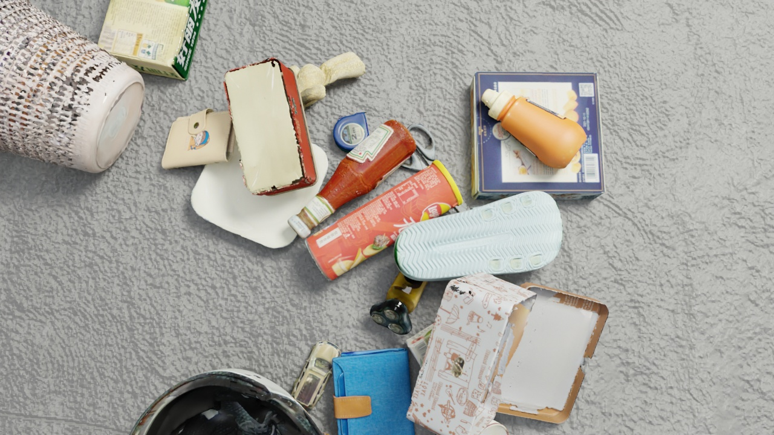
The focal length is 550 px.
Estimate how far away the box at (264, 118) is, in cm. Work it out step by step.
Opposite edges: (255, 63), (283, 192)
Actual size across the view ≈ 17.4 cm
Size in the image = √((283 - 255)² + (192 - 63)²) = 132 px
Depth = focal length · actual size / size in the image = 550 · 17.4 / 132 = 72.5 cm
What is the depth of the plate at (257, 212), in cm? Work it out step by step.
Opposite edges: (191, 193), (317, 193)
Actual size across the view ≈ 18.1 cm
Size in the image = 317 - 191 = 126 px
Depth = focal length · actual size / size in the image = 550 · 18.1 / 126 = 79.0 cm
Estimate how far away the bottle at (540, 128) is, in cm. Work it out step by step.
Opposite edges: (481, 100), (579, 149)
Actual size across the view ≈ 14.9 cm
Size in the image = √((579 - 481)² + (149 - 100)²) = 110 px
Depth = focal length · actual size / size in the image = 550 · 14.9 / 110 = 74.5 cm
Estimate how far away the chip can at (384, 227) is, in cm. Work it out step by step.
Opposite edges: (313, 260), (453, 178)
Actual size across the view ≈ 22.2 cm
Size in the image = √((453 - 313)² + (260 - 178)²) = 162 px
Depth = focal length · actual size / size in the image = 550 · 22.2 / 162 = 75.4 cm
